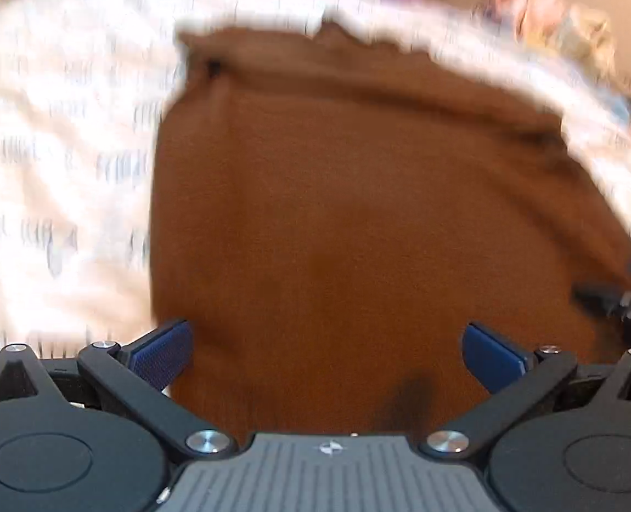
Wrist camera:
The spot at pixel (162,332) is at a depth of 12 centimetres.
The distance of the spot at pixel (162,332) from the spot at pixel (31,249) is about 10 centimetres.
From the camera's viewpoint, the farther of the spot at pixel (82,55) and the spot at pixel (94,379) is the spot at pixel (82,55).
